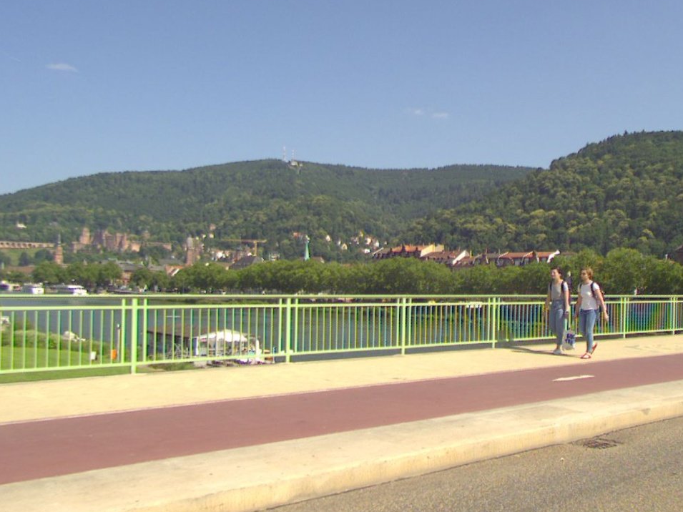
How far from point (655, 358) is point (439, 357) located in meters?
3.99

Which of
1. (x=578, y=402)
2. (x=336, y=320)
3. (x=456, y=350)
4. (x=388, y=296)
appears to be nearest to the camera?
(x=578, y=402)

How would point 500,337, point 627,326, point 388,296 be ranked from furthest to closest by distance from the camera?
point 627,326 → point 500,337 → point 388,296

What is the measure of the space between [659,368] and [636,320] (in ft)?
21.7

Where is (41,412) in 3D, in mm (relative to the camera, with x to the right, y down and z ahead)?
(-2894, 1464, 7035)

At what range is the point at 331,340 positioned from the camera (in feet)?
38.5

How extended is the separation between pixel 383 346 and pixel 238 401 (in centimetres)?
496

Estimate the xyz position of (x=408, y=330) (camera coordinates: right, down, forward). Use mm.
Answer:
(1213, 1273, 12640)

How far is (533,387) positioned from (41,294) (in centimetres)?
630

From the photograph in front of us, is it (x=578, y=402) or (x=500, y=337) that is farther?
(x=500, y=337)

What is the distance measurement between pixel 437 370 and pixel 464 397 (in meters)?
2.48

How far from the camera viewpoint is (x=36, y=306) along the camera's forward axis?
9071 millimetres

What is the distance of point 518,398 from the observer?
26.7 feet

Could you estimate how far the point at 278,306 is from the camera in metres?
11.0

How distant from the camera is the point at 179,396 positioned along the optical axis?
807 centimetres

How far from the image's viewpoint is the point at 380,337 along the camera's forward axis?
40.4ft

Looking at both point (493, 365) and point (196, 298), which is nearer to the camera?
point (196, 298)

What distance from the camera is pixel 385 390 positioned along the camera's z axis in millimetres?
8617

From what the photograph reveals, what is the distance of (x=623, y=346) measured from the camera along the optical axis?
14.7 metres

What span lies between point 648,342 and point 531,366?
624 centimetres

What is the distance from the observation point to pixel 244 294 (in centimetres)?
1079

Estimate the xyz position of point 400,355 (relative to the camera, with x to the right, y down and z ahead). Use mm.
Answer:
(1049, 1694, 12447)
